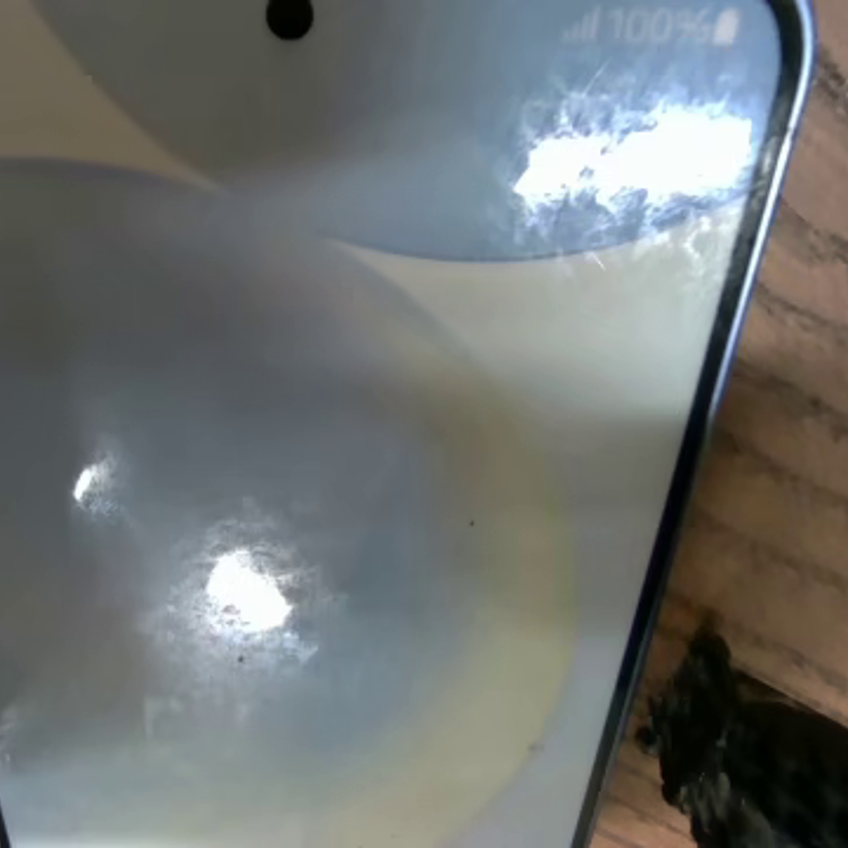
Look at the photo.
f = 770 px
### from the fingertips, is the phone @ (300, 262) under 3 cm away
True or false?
false

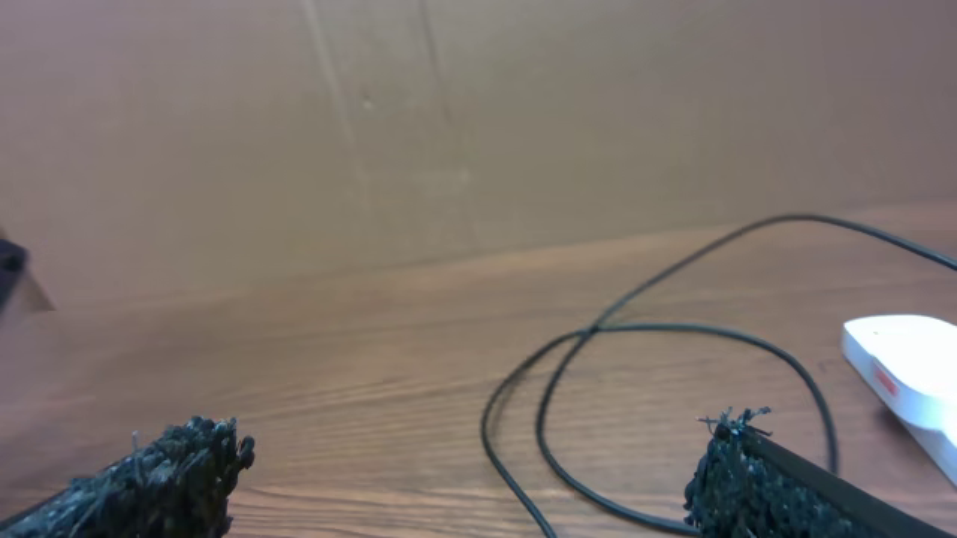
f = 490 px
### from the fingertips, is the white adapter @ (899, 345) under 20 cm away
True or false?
false

